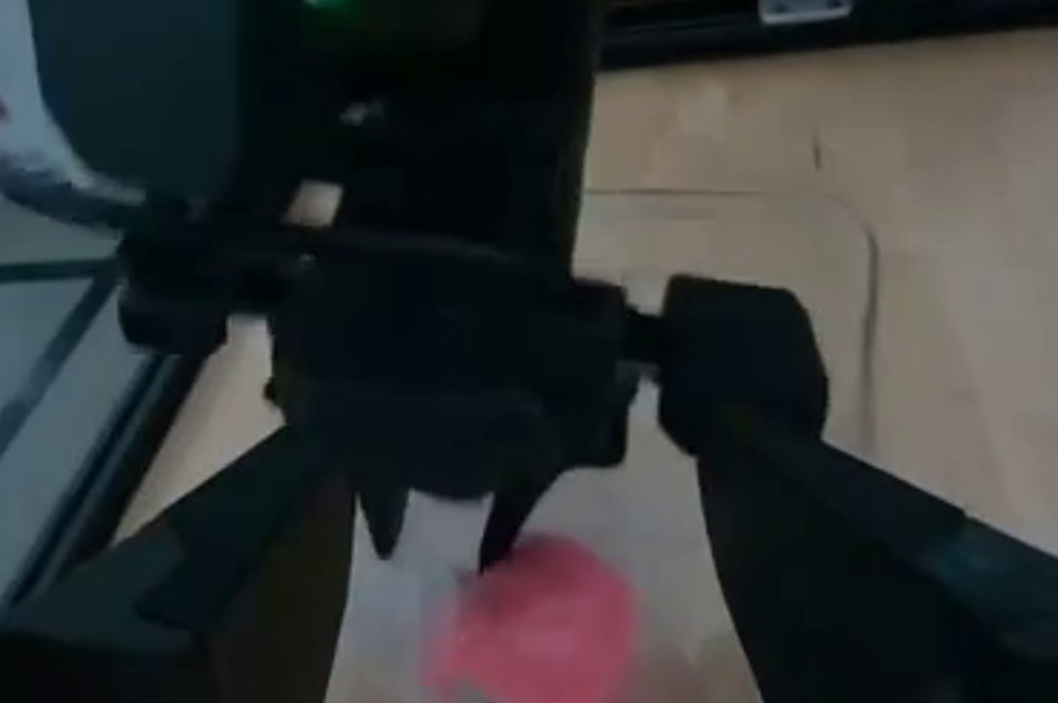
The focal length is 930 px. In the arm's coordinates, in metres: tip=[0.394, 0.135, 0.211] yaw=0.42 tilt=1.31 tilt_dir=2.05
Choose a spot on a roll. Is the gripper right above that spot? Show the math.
Roll: at (530, 638)
Going straight down, the gripper lands: below the picture
Error right in the picture: about -0.022 m
Error up in the picture: about 0.081 m
Picture right, in the arm's axes = (cos(yaw), sin(yaw)) = (cos(0.42), sin(0.42)) = (0.913, 0.408)
Picture up, in the arm's axes = (-sin(yaw), cos(yaw)) = (-0.408, 0.913)
Move = error right * picture right + error up * picture up = -0.022 * (0.913, 0.408) + 0.081 * (-0.408, 0.913) = (-0.053, 0.065) m
New position = tip + move = (0.394, 0.135) + (-0.053, 0.065) = (0.341, 0.200) m
Length of the move = sqrt((-0.053)^2 + 0.065^2) = 0.084 m
Lined up (within 0.02 m)? 0.084 >= 0.02, so no
